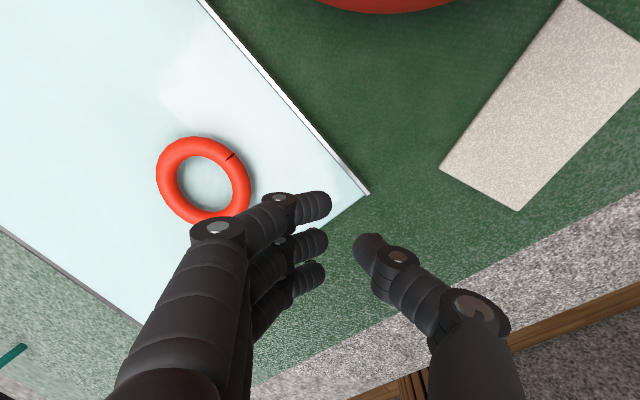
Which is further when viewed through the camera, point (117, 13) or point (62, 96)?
point (62, 96)

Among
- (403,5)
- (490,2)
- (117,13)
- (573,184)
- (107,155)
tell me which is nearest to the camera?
(403,5)

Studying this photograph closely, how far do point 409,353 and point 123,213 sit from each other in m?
0.577

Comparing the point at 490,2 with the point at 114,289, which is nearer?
the point at 490,2

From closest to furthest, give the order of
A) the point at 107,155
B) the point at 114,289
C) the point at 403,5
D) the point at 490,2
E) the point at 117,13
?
the point at 403,5 < the point at 490,2 < the point at 117,13 < the point at 107,155 < the point at 114,289

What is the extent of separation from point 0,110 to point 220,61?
1.105 feet

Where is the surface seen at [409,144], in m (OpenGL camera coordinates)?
(0.116, 0.072, -0.302)

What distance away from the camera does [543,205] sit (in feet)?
1.038

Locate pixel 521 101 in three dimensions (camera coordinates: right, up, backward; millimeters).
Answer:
(230, 112, -265)

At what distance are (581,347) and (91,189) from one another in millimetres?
2209

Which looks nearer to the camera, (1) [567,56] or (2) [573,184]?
(1) [567,56]

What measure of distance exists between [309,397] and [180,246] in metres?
0.471

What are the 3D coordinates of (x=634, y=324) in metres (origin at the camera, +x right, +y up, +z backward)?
(1.661, -0.657, -1.229)

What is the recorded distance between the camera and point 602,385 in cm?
115.6

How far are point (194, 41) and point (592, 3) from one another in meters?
0.422

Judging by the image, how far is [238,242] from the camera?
0.076 meters

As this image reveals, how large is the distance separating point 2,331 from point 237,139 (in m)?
0.789

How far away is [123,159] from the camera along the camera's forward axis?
33.8cm

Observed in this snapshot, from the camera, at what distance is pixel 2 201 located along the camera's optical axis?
0.389m

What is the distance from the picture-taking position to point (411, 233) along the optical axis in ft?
1.152

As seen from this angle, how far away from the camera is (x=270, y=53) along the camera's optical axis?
27.8 cm

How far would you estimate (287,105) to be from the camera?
0.946 ft

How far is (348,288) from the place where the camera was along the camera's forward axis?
40.3 centimetres
